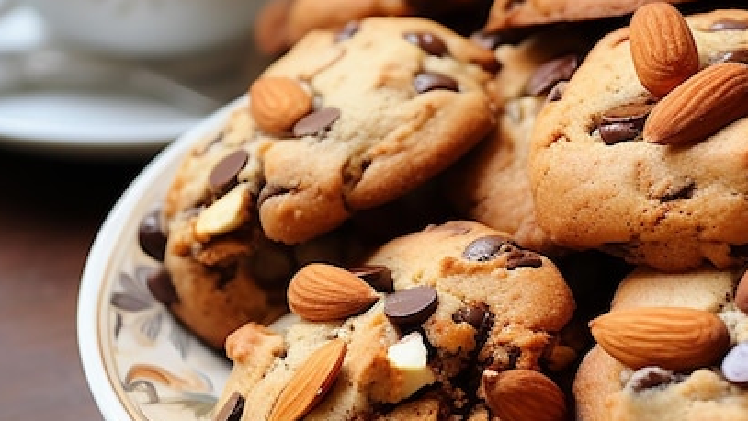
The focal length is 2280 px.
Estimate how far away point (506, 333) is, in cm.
36.9
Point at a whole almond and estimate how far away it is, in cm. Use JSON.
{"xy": [662, 337], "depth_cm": 34.8}
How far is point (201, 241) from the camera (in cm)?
40.2
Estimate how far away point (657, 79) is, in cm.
37.2
